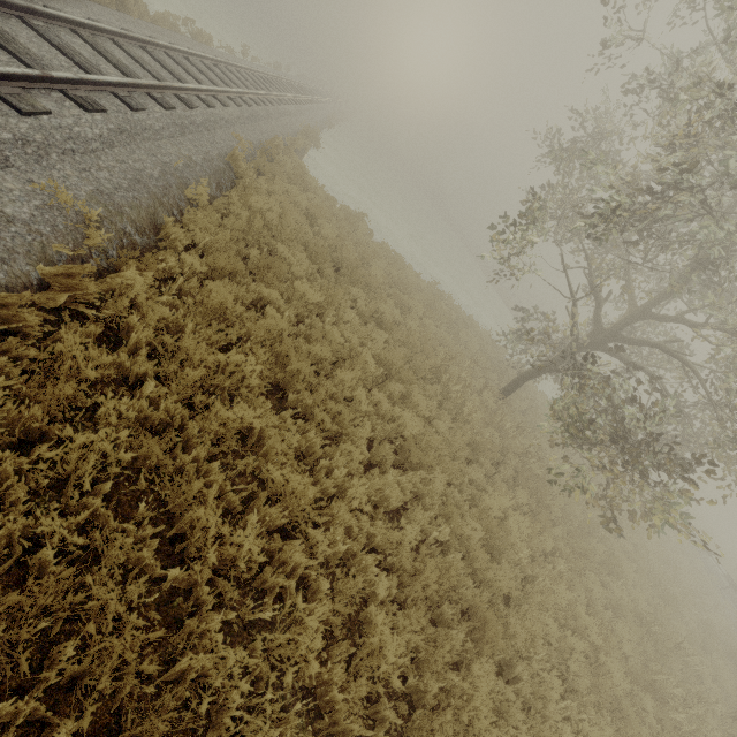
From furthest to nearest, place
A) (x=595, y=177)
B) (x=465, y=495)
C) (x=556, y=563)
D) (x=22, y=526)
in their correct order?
(x=595, y=177)
(x=556, y=563)
(x=465, y=495)
(x=22, y=526)

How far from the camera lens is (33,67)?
563 centimetres

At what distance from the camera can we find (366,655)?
3918 millimetres

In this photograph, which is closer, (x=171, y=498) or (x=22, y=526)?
(x=22, y=526)

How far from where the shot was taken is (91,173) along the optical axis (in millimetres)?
5324

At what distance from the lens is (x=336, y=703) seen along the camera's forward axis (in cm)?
339

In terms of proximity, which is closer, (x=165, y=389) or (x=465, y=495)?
(x=165, y=389)

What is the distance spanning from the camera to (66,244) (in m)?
4.34

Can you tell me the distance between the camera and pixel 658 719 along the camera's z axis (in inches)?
284

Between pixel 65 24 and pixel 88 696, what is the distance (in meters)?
10.9

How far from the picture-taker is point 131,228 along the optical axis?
18.0ft

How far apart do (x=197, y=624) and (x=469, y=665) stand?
12.1 ft

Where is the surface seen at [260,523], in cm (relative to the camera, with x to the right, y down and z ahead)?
(-116, 166, 396)

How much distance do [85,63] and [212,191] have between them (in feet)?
9.30

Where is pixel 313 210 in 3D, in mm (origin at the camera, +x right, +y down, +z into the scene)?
(-1767, -5116, 11906)

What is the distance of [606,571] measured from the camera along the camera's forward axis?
32.5 feet

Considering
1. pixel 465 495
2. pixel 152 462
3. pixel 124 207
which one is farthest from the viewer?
pixel 465 495

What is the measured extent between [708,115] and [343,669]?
9106mm

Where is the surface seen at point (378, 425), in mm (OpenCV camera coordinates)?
(185, 1080, 6980)

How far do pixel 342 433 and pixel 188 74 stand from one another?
12241 millimetres

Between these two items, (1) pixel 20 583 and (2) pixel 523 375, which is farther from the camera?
(2) pixel 523 375

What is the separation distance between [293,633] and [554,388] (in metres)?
29.4
